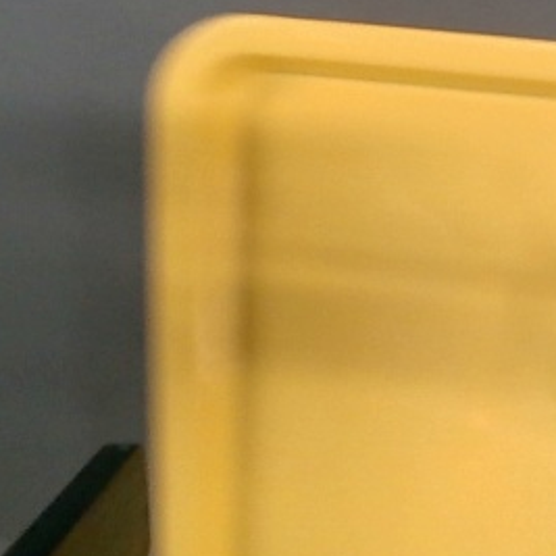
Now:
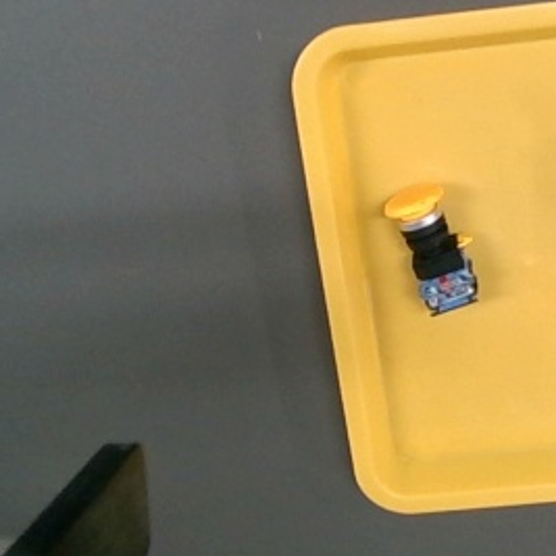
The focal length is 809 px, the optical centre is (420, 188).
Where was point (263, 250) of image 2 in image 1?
[91, 319]
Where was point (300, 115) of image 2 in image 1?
[160, 139]
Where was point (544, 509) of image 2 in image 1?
out of view
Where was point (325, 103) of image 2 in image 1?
[207, 127]
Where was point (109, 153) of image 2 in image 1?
out of view
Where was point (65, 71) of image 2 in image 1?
out of view
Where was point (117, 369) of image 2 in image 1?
out of view
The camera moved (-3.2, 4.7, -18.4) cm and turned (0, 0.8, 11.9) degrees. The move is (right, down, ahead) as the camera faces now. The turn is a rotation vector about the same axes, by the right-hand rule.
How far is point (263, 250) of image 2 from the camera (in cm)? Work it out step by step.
Match in image 1: (91, 319)
Lens distortion: small
With the camera's turn undone = (91, 319) rotated by (0, -0.8, -11.9) degrees = (112, 386)
Disparity in x = 112 - 263 = -151 px
Pixels from centre = 112 - 420 = -308 px
Depth = (focal length · move right - pixels from centre · move ahead) / disparity = (809 · (-3.2) - (-308) · (-18.4)) / (-151) = (-2588.8 - 5667.2) / (-151) = -8256 / (-151) = 54.7 cm
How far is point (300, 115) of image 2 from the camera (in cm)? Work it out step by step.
Match in image 1: (160, 139)
Lens distortion: small
With the camera's turn undone = (160, 139) rotated by (0, -0.8, -11.9) degrees = (143, 195)
Disparity in x = 143 - 300 = -157 px
Pixels from centre = 143 - 420 = -277 px
Depth = (focal length · move right - pixels from centre · move ahead) / disparity = (809 · (-3.2) - (-277) · (-18.4)) / (-157) = (-2588.8 - 5096.8) / (-157) = -7685.6 / (-157) = 49.0 cm
